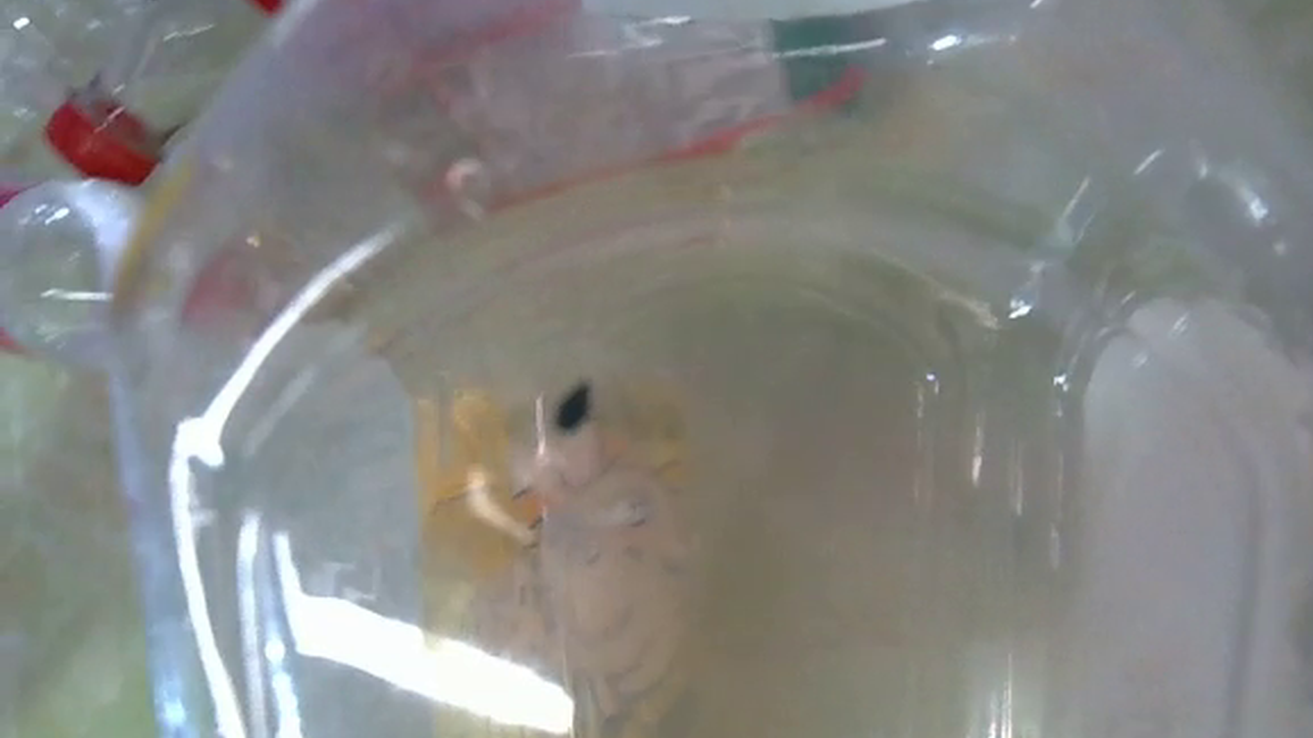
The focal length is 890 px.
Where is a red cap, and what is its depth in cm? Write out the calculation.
Location: (98, 137)
Endpoints: (80, 171), (126, 112)
Size in pixels = √((126 - 80)² + (171 - 112)²) = 75 px
True size ≈ 2.5 cm
Depth = focal length · true size / size in pixels = 890 · 2.5 / 75 = 29.7 cm
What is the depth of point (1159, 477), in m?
0.191
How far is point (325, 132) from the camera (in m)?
0.257
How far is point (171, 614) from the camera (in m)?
0.285
